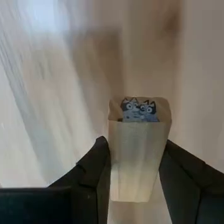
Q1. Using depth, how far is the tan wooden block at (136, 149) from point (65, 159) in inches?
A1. Approximately 4.5 inches.

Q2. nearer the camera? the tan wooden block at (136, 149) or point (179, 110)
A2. The tan wooden block at (136, 149).

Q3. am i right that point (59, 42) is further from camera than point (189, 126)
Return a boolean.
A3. False

